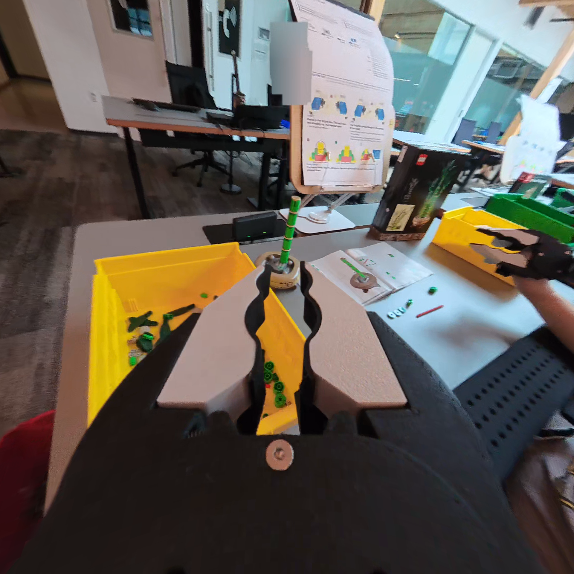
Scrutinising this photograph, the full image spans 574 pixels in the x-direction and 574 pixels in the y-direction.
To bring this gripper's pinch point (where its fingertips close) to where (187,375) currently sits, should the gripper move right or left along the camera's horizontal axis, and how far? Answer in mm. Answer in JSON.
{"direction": "left", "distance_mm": 29}

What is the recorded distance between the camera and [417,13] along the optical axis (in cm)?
404.6

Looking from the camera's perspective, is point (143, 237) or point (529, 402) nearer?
point (529, 402)

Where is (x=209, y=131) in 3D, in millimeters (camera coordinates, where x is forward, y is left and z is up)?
(1474, 475, 950)

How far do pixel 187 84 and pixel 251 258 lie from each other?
2.849m

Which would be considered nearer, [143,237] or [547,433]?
[547,433]

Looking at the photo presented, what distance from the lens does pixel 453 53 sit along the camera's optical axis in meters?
4.800

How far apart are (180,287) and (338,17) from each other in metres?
0.722

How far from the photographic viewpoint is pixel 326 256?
0.630 metres

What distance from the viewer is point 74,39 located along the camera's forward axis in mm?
2847

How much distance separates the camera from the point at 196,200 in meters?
2.413

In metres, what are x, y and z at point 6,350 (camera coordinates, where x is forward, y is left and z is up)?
(1.019, 1.186, -0.270)

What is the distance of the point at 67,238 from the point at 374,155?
1.992 metres

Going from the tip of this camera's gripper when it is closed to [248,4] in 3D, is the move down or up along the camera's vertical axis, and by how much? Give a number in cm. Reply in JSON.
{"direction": "up", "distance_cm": 389.1}

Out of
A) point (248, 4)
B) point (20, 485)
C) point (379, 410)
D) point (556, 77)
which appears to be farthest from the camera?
point (556, 77)

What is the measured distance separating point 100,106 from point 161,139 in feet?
9.887

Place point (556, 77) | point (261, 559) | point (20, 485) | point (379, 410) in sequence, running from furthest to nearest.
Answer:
point (556, 77) > point (20, 485) > point (379, 410) > point (261, 559)

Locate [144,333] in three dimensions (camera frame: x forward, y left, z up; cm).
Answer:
(36.7, 21.8, -7.1)

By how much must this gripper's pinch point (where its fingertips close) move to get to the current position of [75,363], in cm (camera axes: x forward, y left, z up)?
(17.6, 28.9, -11.9)

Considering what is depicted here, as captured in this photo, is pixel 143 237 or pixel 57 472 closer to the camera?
pixel 57 472

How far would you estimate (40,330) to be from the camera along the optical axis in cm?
111.2

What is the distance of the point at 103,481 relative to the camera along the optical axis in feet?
0.163

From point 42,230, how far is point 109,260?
6.461 ft

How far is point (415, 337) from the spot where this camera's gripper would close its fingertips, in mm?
424

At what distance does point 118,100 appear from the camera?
65.27 inches

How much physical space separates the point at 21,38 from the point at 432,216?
650.2 cm

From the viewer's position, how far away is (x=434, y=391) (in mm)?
66
